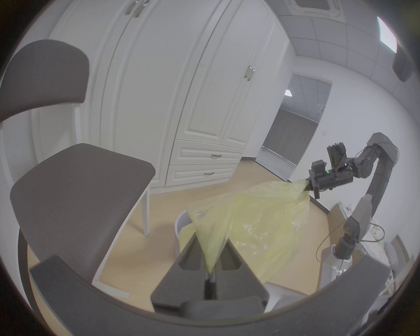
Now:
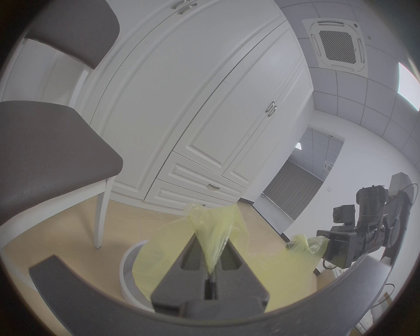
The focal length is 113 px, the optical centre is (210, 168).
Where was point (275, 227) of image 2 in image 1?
[280, 176]
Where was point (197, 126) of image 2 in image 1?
[188, 111]
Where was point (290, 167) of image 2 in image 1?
[284, 115]
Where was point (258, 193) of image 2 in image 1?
[258, 148]
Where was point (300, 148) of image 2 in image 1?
[290, 95]
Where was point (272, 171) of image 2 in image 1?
[266, 124]
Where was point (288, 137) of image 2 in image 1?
[273, 91]
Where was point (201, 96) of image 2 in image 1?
[184, 86]
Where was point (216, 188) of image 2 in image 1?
[219, 156]
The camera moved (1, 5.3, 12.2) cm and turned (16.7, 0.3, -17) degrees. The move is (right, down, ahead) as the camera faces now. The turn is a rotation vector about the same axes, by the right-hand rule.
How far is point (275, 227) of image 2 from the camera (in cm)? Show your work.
In image 1: (280, 176)
Lens distortion: too large to triangulate
Depth ~ 212.2 cm
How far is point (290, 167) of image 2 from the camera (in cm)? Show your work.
In image 1: (284, 115)
Lens distortion: too large to triangulate
Depth ~ 562.4 cm
